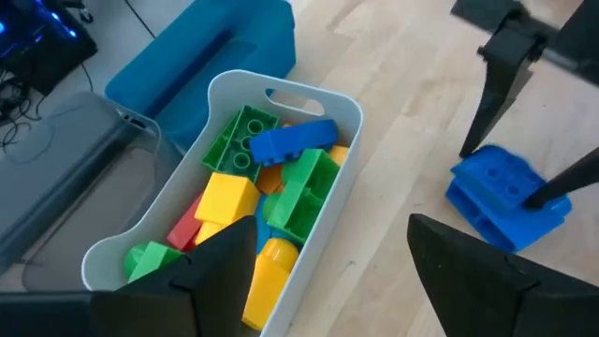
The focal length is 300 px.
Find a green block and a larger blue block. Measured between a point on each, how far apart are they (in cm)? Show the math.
Green block: pixel (292, 207), depth ≈ 20.3 cm
Larger blue block: pixel (496, 182), depth ≈ 20.7 cm
Difference across the image ≈ 14.2 cm
Depth difference = 20.7 - 20.3 = 0.4 cm
Total distance = √(difference across the image² + depth difference²) = √(14.2² + 0.4²) = 14.2 cm
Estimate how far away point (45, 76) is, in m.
1.871
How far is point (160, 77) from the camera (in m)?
0.345
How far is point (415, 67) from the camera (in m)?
0.323
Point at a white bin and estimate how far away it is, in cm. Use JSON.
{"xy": [238, 88], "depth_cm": 26.2}
